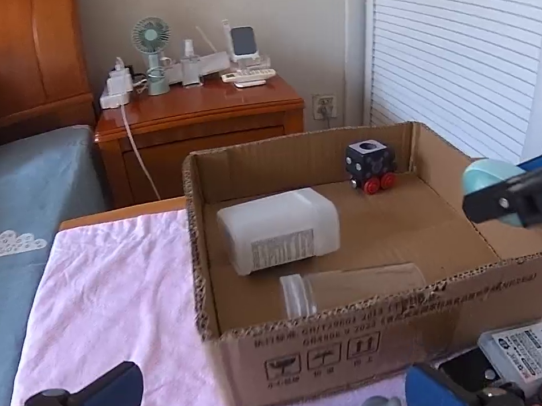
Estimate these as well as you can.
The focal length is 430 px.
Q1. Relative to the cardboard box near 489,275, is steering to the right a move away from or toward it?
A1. toward

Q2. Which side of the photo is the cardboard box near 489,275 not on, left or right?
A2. left

